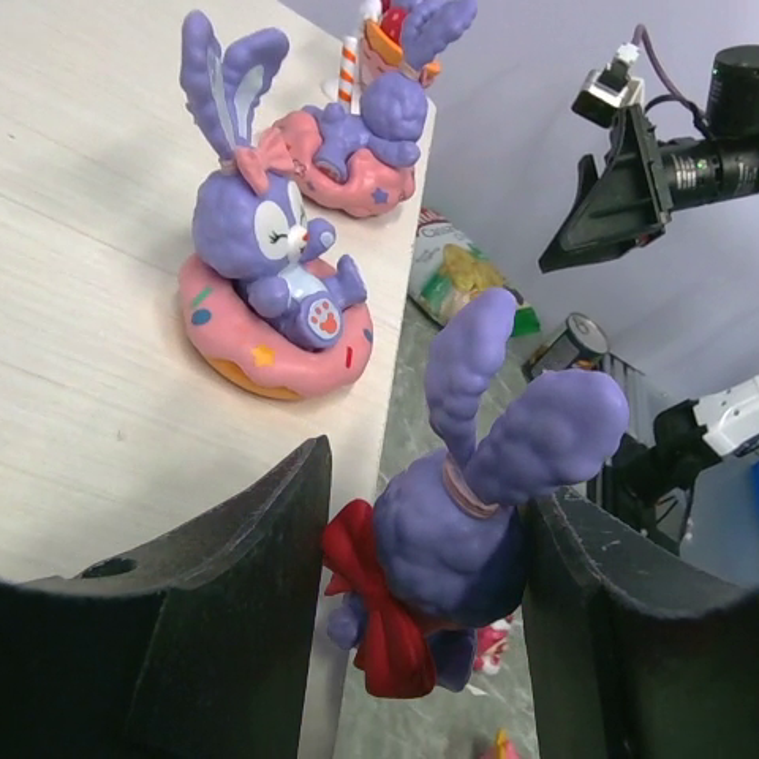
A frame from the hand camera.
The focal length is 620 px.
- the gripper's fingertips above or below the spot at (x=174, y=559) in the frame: Above.
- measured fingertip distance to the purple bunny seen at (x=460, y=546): 1.4 inches.
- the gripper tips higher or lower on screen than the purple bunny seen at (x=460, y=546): Higher.
